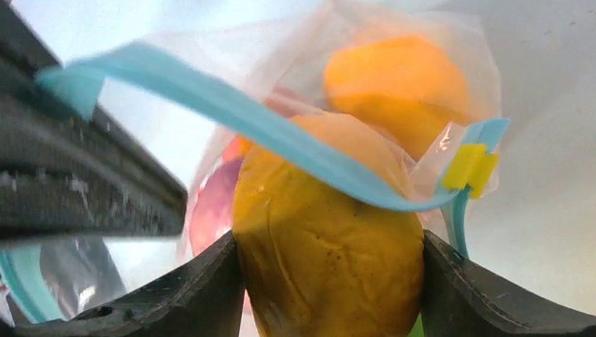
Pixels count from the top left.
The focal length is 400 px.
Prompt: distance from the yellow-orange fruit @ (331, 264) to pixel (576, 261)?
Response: They're about 199mm apart.

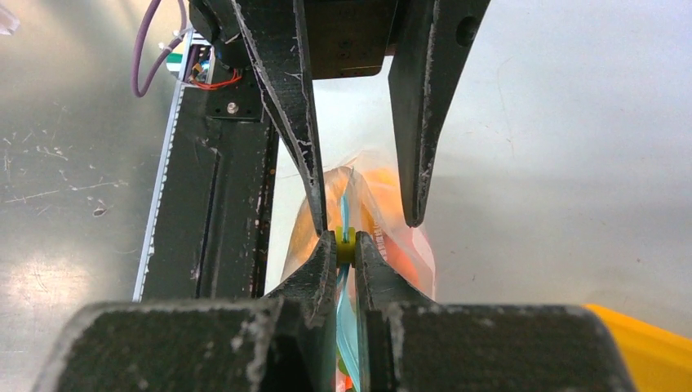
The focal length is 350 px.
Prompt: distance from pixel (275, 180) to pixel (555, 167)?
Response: They're about 368mm apart.

